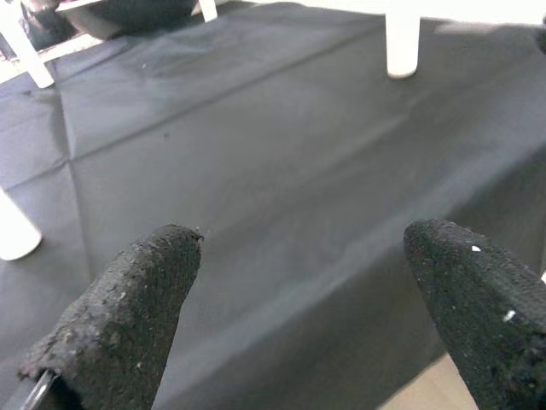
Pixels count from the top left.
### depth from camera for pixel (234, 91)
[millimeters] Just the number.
452

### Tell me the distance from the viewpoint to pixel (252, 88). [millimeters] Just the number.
446

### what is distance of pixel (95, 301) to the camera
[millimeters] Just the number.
62

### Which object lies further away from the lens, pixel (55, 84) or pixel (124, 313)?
pixel (55, 84)

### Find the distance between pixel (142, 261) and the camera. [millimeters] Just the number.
72

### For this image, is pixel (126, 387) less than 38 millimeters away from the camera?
no

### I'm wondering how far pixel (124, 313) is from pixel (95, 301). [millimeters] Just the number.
6

